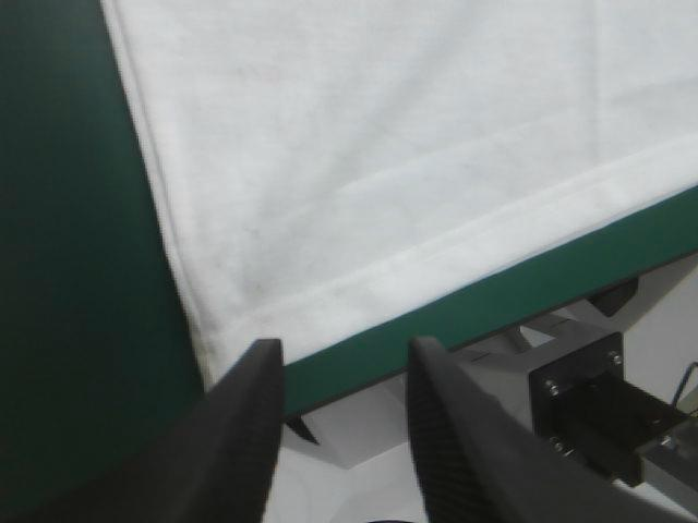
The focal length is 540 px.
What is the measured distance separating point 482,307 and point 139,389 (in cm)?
13.0

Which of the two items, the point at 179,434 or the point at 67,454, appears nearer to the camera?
the point at 179,434

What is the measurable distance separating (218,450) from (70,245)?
10.3cm

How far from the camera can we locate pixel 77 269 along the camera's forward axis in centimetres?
15.5

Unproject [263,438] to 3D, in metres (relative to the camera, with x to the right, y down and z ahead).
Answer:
(-0.015, 0.037, 0.097)

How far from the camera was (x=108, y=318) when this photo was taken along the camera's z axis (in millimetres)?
162

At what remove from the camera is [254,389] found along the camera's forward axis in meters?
0.092

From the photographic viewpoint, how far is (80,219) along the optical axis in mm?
153

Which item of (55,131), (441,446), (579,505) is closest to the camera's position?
(579,505)

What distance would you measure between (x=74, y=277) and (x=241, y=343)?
54mm

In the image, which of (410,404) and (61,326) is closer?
(410,404)

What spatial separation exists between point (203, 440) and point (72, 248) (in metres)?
0.099

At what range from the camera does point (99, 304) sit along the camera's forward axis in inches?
6.29

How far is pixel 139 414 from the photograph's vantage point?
0.171m

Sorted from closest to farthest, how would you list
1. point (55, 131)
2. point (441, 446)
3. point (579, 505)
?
point (579, 505), point (441, 446), point (55, 131)

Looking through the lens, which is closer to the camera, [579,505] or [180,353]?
[579,505]

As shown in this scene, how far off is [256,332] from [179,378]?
2.8cm

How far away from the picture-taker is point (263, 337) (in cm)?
18.1

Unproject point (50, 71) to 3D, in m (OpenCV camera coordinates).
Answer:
(-0.077, -0.043, 0.143)

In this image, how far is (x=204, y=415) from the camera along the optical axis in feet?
0.276

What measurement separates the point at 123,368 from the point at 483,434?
12.5 cm

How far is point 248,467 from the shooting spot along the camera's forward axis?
8.5 centimetres

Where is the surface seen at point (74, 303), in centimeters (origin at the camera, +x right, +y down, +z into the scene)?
(-7.8, 2.0, 15.7)
